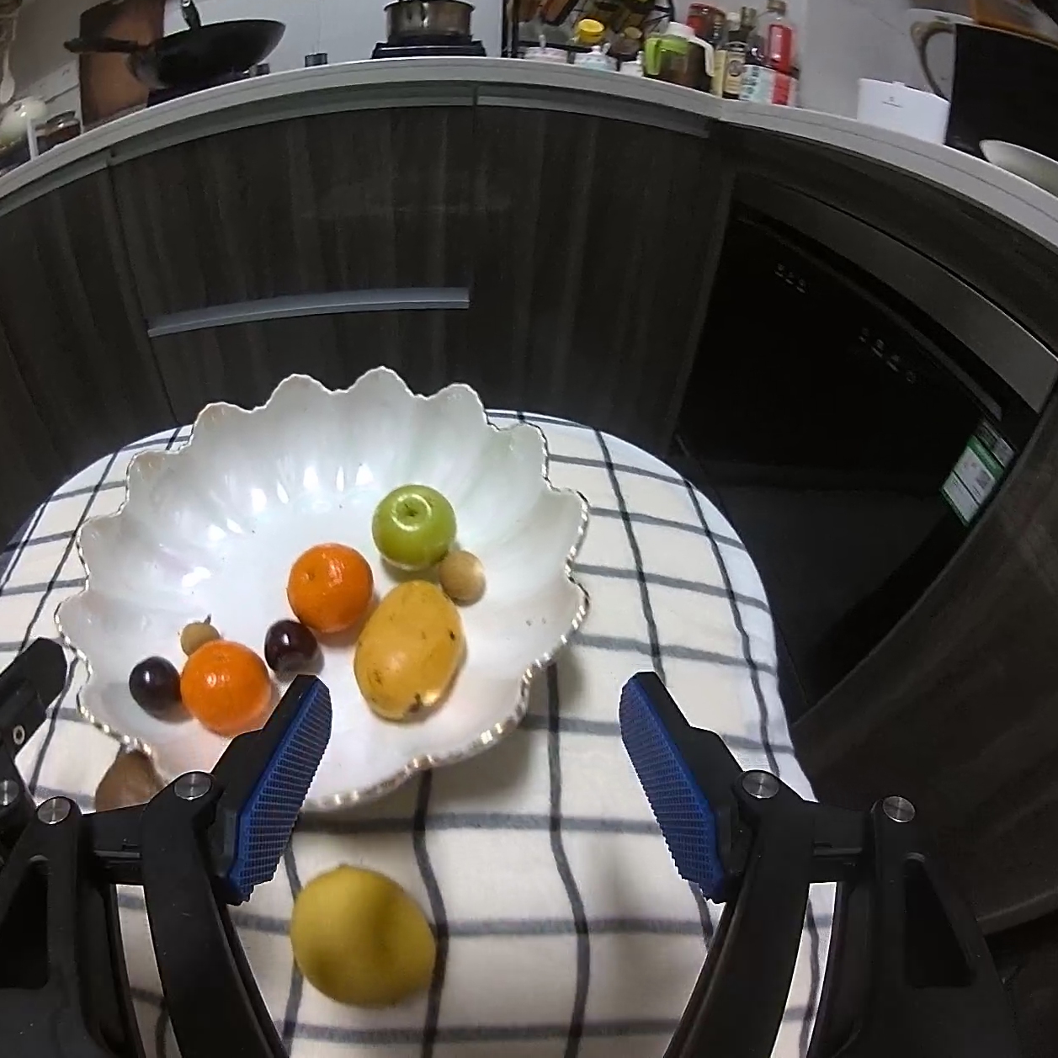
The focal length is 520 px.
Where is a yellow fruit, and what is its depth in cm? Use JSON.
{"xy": [412, 645], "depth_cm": 23.2}
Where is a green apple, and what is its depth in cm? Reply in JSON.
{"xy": [412, 520], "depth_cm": 27.8}
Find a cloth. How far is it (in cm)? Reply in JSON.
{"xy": [552, 892], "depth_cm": 19.2}
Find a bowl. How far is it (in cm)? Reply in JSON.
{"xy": [211, 523], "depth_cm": 31.5}
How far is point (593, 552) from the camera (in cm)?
32.9
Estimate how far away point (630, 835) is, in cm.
21.0
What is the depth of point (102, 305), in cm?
69.4
